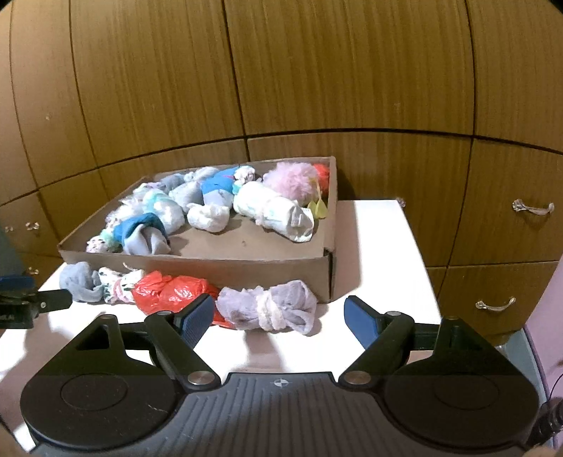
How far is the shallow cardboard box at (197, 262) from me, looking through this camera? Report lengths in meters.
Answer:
0.19 meters.
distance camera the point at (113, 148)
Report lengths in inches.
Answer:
16 inches.
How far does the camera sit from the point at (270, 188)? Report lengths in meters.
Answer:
0.29 meters.
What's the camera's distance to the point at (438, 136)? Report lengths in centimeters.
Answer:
30 centimeters.
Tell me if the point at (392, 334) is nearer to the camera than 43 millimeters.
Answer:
No.
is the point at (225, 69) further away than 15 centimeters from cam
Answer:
Yes.
